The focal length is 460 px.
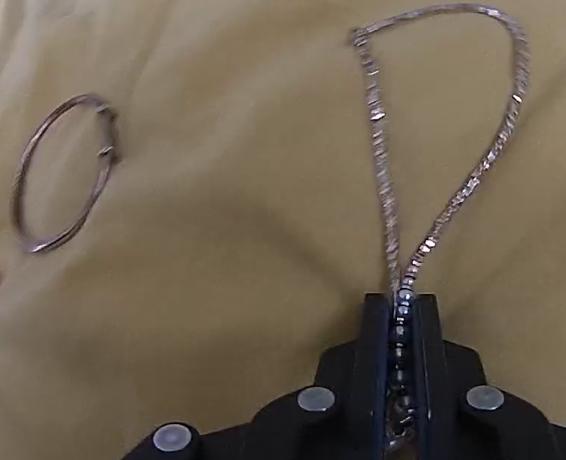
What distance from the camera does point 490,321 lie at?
99 mm

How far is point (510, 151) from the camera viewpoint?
11.2cm

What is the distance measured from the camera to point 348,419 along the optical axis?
7.8cm

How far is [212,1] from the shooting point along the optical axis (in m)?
0.179

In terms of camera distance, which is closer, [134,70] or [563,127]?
[563,127]

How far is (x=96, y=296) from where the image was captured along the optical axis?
0.143 meters

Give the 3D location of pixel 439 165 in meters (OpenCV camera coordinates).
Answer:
(0.042, -0.017, 0.119)

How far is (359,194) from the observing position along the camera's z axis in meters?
0.124

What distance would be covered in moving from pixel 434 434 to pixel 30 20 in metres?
0.307

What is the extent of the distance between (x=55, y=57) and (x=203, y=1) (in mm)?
92

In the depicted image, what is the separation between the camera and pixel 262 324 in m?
0.120

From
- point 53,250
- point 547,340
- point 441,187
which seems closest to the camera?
point 547,340

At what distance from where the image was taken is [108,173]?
162 millimetres

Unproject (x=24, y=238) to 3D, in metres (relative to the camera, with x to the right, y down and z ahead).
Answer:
(-0.108, 0.006, 0.168)

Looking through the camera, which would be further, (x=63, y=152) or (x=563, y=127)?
(x=63, y=152)

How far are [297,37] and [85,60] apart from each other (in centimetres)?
11.1

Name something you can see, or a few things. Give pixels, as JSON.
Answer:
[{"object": "thin silver chain necklace", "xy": [448, 115]}]

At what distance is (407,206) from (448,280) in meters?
0.023
